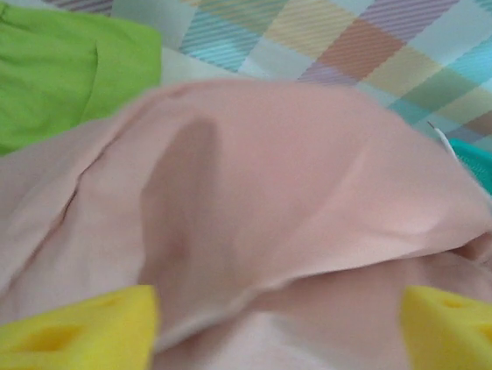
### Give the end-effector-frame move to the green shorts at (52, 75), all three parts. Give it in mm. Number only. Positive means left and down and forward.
205, -16, 253

